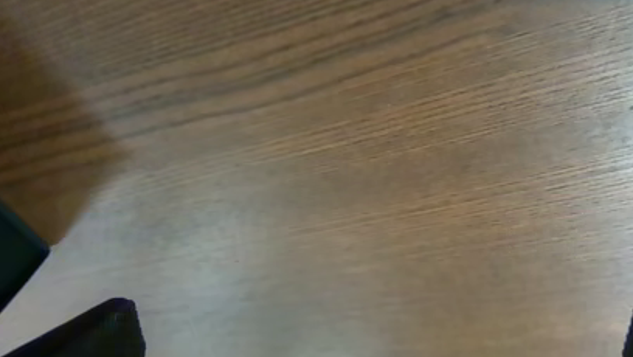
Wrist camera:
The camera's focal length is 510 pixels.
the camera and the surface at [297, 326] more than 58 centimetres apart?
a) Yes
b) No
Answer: b)
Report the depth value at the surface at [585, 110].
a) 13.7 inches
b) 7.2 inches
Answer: b)
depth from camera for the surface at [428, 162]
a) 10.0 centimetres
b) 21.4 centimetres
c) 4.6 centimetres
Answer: b)
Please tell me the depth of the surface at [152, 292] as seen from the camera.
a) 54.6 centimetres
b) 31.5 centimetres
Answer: b)
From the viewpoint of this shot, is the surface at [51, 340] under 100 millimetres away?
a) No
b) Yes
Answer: b)
